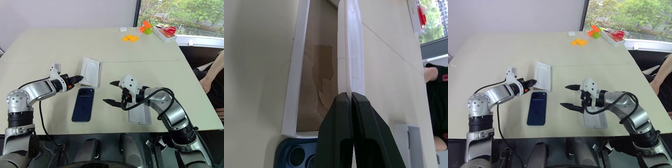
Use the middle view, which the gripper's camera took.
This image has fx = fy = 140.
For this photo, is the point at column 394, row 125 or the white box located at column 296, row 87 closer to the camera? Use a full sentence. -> Measured from the camera, the closer of the point at column 394, row 125 and the white box located at column 296, row 87 is the white box located at column 296, row 87.
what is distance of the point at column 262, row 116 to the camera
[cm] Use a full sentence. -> The camera sees the point at column 262, row 116 at a depth of 9 cm.
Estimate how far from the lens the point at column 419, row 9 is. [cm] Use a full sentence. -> From where the picture was taken, the point at column 419, row 9 is about 49 cm away.
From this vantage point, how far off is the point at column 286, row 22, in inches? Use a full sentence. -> The distance between the lens and the point at column 286, row 22 is 5 in.
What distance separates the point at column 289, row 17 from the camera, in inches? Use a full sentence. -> From the lens, the point at column 289, row 17 is about 5 in away.
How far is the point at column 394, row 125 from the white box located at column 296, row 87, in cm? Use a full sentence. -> distance from the point at column 394, row 125 to the white box located at column 296, row 87 is roughly 22 cm
